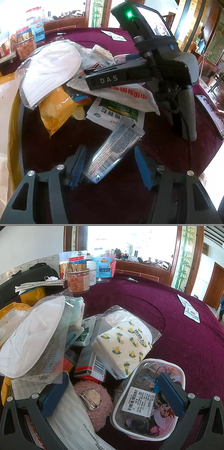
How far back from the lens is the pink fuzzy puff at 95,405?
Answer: about 87mm
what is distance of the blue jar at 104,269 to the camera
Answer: about 397mm
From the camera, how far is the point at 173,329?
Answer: about 226mm
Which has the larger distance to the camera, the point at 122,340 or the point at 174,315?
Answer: the point at 174,315
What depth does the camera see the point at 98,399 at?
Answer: about 91mm
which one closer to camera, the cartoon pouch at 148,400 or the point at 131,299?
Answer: the cartoon pouch at 148,400
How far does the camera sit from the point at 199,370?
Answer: about 143mm
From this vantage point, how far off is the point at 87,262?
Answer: about 334mm
